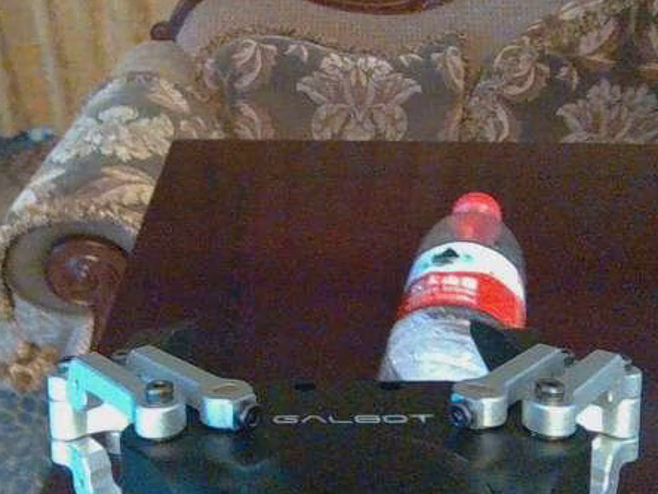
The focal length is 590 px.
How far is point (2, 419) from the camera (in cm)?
125.2
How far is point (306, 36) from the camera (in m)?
1.502
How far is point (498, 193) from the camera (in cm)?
48.2
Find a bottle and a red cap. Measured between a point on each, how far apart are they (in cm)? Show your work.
Bottle: at (466, 276), depth ≈ 29.3 cm
Red cap: at (472, 202), depth ≈ 38.0 cm
Difference in the image plane ≈ 4.6 cm
Depth difference = 38.0 − 29.3 = 8.7 cm
Distance = √(difference in the image plane² + depth difference²) = √(4.6² + 8.7²) = 9.8 cm
